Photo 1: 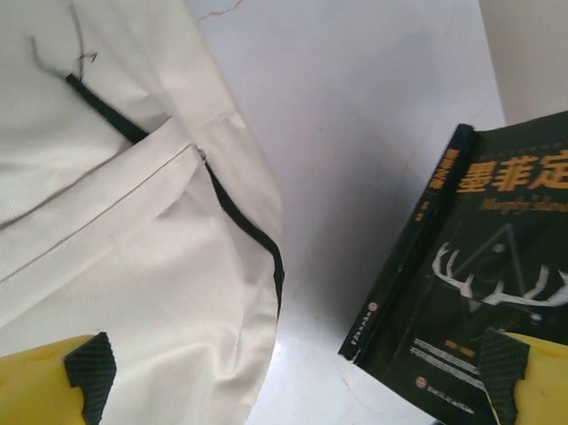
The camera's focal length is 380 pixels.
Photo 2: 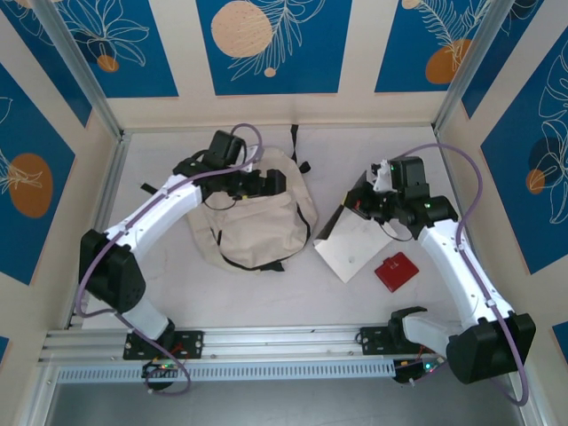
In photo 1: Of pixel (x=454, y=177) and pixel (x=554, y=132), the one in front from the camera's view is pixel (x=554, y=132).
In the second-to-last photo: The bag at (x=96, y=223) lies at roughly twenty centimetres from the camera.
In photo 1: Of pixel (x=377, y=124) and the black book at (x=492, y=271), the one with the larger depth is pixel (x=377, y=124).
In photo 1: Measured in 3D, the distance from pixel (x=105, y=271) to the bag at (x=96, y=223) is three centimetres.
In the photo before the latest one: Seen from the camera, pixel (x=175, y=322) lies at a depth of twenty-three centimetres.
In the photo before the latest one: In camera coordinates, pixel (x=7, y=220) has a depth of eighteen centimetres.
